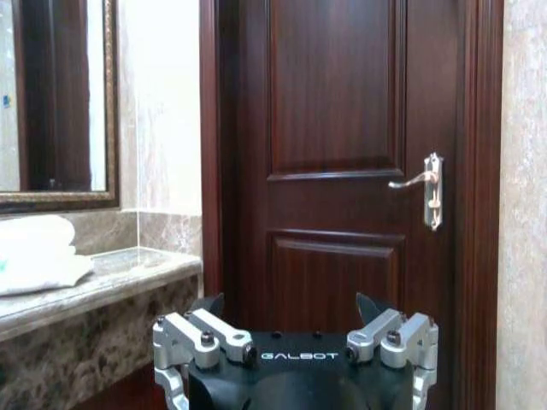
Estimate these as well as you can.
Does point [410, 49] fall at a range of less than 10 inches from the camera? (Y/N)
N
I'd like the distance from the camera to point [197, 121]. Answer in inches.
40.0 inches
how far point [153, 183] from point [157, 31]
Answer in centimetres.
46.1 centimetres
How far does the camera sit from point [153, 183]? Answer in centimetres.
114.3 centimetres
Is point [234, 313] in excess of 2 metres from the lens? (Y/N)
N
